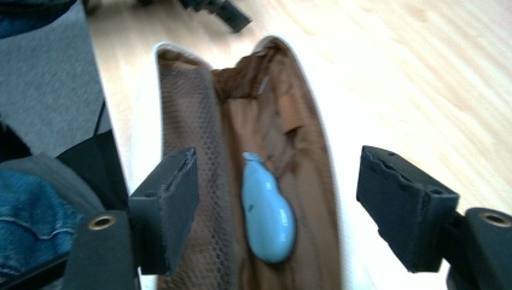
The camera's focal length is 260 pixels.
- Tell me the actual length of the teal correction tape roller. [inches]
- Approximately 3.3 inches.
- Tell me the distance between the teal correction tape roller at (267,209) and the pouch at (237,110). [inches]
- Somewhere around 4.4 inches.
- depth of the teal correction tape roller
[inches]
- About 7.6 inches from the camera.
